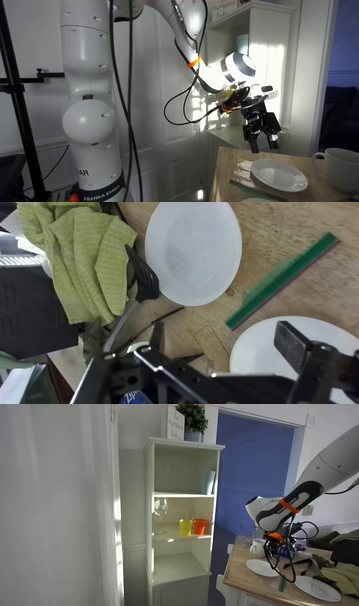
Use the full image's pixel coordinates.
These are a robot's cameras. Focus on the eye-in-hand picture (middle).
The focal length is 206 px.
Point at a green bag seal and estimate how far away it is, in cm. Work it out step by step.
Location: (282, 282)
Edges: (273, 270), (286, 286)
Size in pixels = √((286 - 273)² + (286 - 270)²) = 21 px
True size ≈ 2.4 cm
Depth = focal length × true size / size in pixels = 206 × 2.4 / 21 = 23.5 cm
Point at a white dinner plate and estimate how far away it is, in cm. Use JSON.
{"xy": [258, 348], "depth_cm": 27.7}
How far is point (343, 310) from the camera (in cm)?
22.4
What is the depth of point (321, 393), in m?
0.074
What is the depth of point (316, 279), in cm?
23.2
